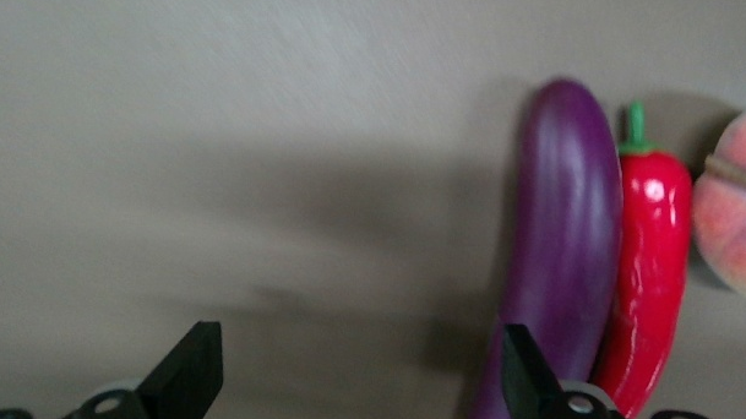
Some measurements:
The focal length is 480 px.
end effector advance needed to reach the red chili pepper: 0.025 m
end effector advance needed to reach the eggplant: 0.014 m
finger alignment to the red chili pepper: right 0.114 m, up 0.048 m
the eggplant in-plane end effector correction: right 0.074 m, up 0.016 m
